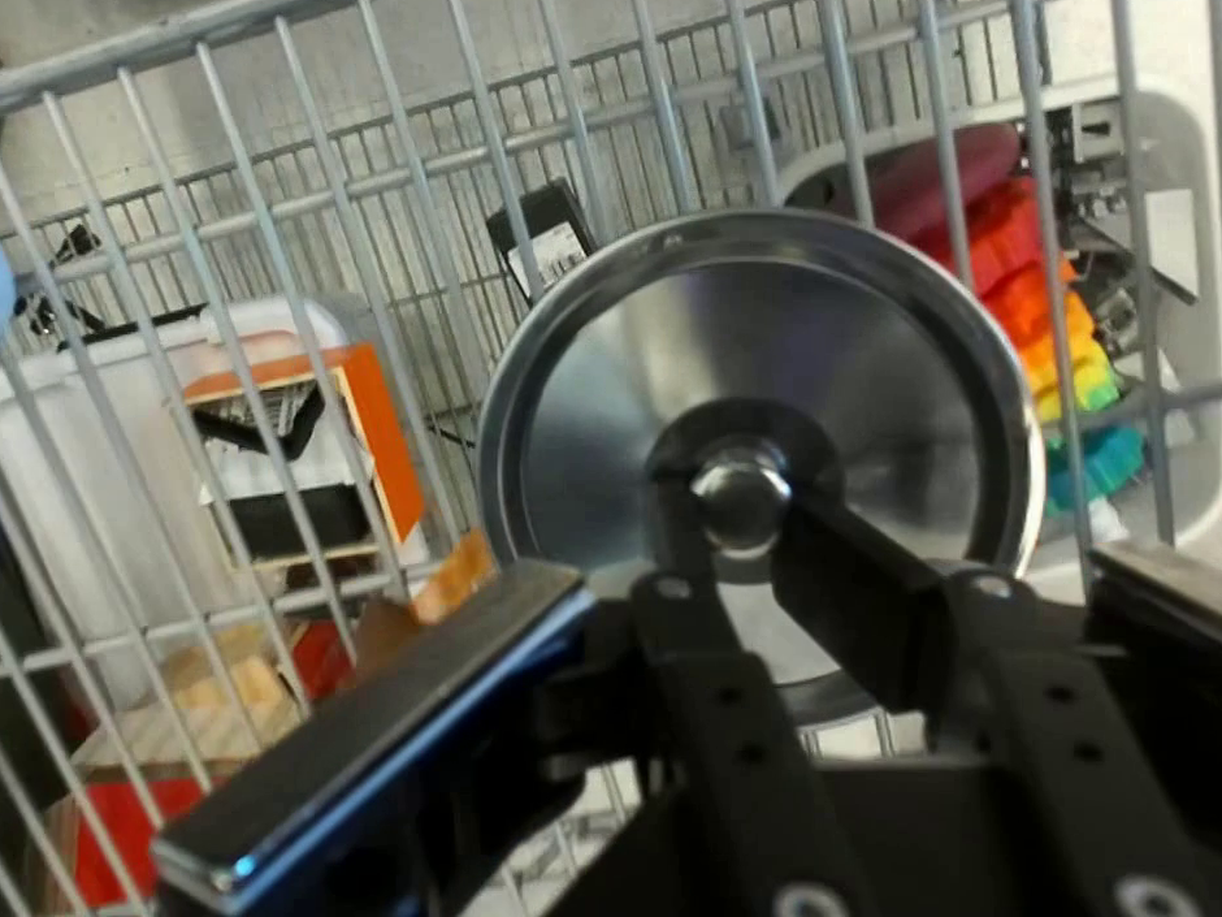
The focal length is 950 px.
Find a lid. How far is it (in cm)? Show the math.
Position in the image: (755, 333)
Edge pixels: (484, 411), (1024, 383)
Apparent size = √((1024 - 484)² + (411 - 383)²) = 541 px
True size ≈ 10.2 cm
Depth = focal length · true size / apparent size = 950 · 10.2 / 541 = 17.9 cm
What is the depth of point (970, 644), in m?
0.11
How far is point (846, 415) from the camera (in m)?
0.18
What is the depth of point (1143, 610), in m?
0.12
